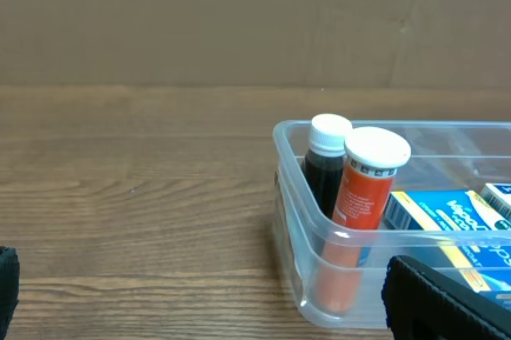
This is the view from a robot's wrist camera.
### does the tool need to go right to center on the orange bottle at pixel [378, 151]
yes

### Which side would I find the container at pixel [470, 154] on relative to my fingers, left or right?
right

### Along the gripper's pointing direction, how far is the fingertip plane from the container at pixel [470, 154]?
22.5 cm

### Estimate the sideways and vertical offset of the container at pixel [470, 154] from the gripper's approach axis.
right by 24.1 cm, then down by 9.3 cm

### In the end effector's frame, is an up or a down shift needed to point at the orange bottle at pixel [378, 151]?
down

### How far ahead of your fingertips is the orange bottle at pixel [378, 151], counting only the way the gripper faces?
10.7 cm

